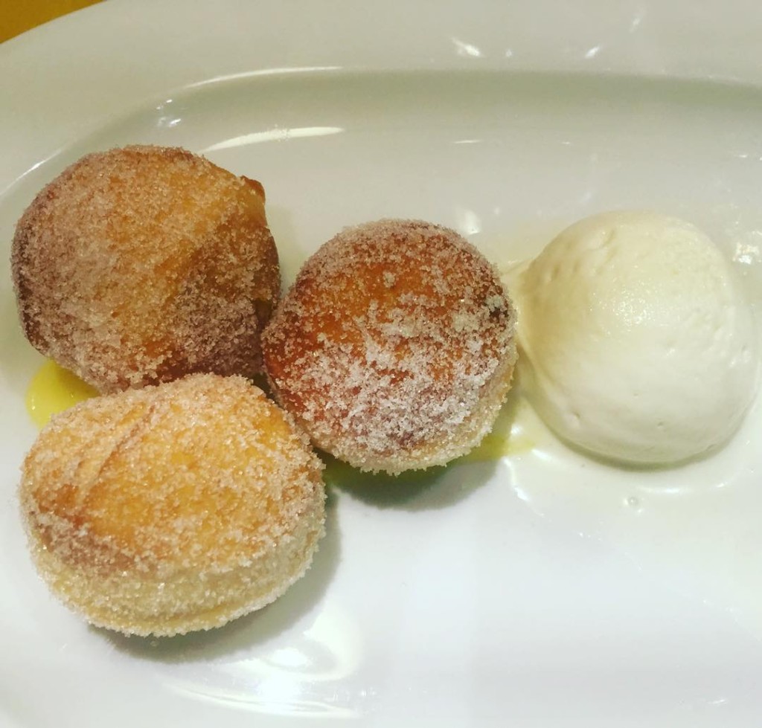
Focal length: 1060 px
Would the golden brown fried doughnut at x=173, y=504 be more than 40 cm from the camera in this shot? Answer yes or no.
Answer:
no
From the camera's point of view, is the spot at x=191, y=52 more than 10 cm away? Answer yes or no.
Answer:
yes
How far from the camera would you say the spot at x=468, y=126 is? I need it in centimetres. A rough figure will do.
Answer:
24 cm
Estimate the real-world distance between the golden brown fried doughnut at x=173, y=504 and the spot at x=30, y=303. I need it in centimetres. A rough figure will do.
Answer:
5 cm
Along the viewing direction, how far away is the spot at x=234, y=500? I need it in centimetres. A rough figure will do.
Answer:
18 cm
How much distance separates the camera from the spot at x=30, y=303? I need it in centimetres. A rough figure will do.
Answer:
19 cm
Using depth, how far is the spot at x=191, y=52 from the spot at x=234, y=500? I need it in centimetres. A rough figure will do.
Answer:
11 cm
